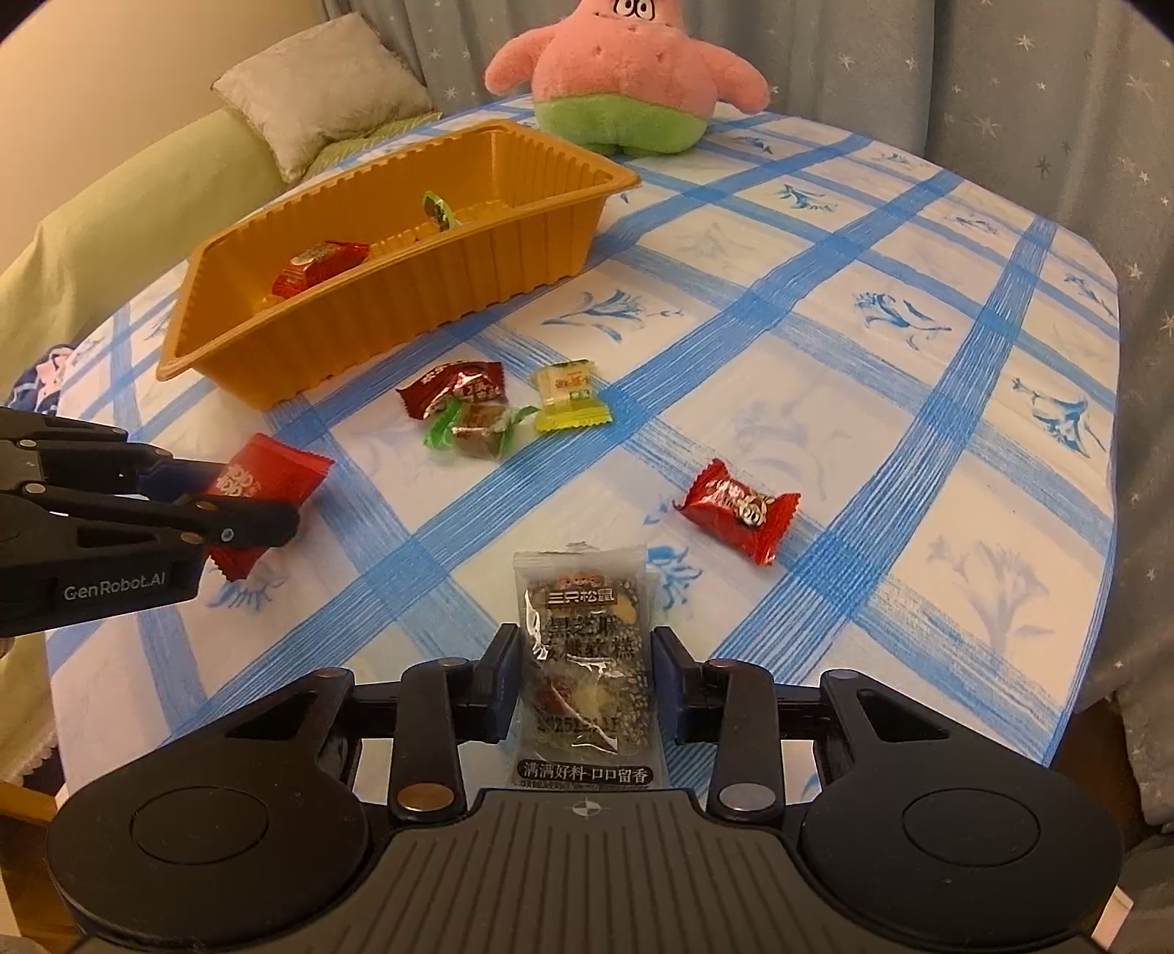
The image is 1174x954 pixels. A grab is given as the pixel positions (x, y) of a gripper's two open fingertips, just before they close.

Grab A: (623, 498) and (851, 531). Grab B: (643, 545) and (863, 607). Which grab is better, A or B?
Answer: A

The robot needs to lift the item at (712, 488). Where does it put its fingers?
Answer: [[709, 567], [759, 476]]

